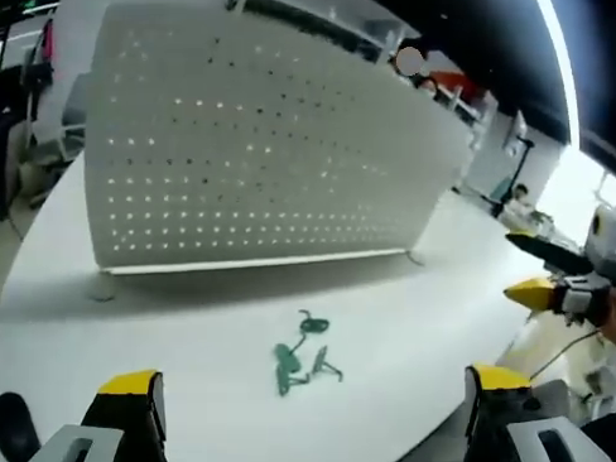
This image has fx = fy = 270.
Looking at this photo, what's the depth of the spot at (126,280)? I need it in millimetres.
333 mm
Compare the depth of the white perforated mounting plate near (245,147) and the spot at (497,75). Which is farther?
The spot at (497,75)
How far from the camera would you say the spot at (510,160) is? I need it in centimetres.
369.8 cm
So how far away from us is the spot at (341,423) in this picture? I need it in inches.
10.0 in
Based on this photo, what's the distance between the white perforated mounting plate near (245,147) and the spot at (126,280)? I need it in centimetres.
26.4 cm
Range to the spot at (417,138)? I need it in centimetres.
46.7 cm
